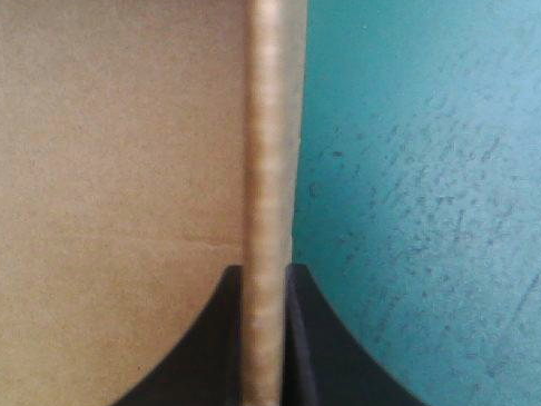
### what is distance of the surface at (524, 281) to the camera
0.27 m

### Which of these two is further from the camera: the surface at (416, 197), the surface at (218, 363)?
the surface at (416, 197)

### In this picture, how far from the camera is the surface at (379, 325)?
0.28 m

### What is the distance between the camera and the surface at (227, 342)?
0.09 m

